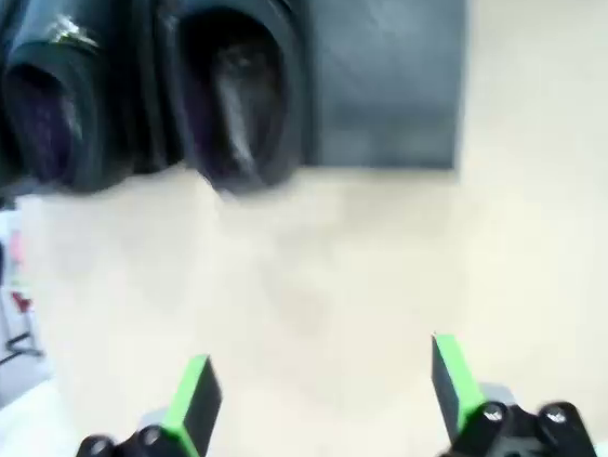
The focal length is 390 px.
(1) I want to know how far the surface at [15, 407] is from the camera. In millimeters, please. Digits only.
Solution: 1251
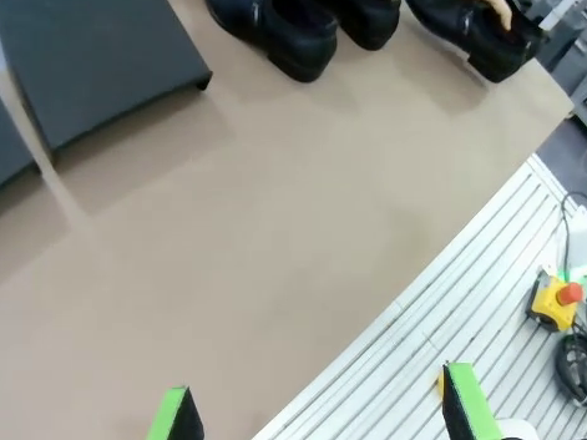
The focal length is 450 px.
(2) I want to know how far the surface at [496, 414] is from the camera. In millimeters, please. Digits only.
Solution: 665
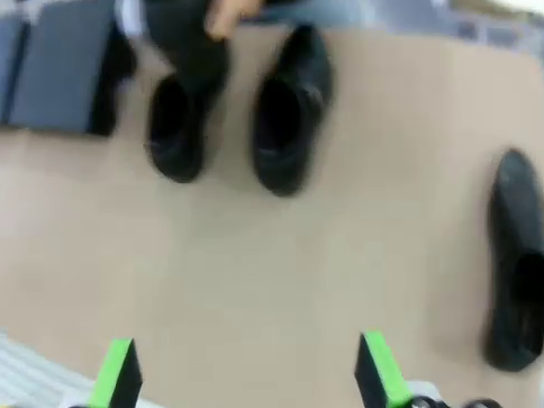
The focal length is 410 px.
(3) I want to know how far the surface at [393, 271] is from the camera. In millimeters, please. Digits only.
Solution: 485
